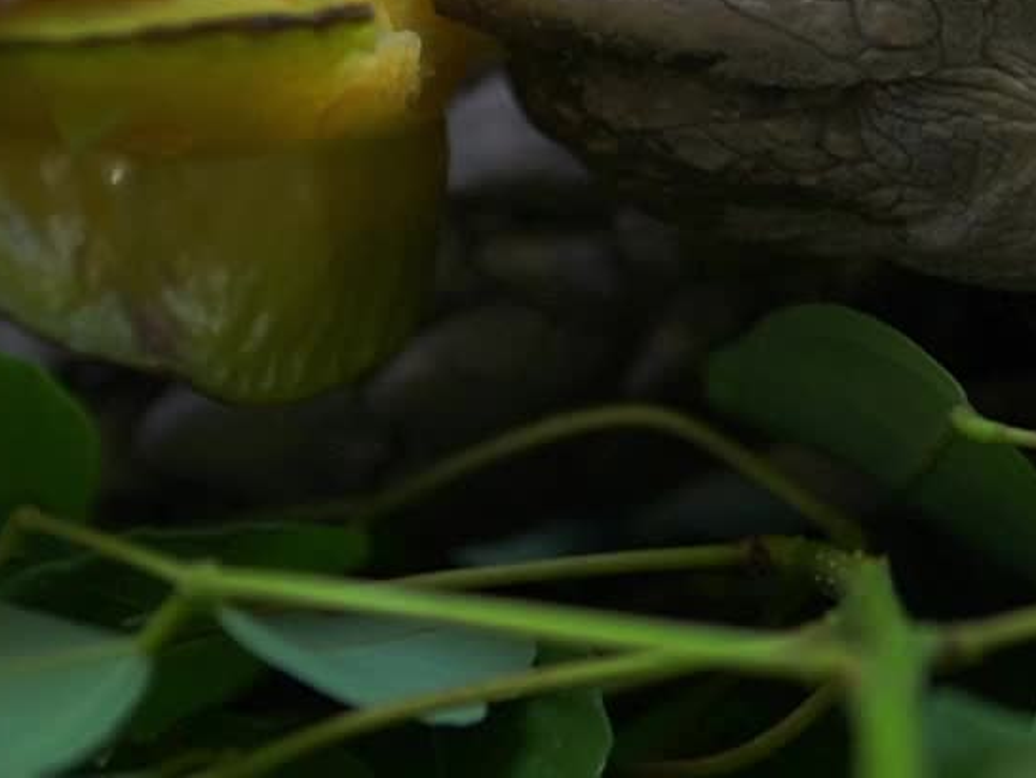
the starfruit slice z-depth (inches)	16.7
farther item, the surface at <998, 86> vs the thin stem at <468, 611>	surface at <998, 86>
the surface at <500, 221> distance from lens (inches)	23.5
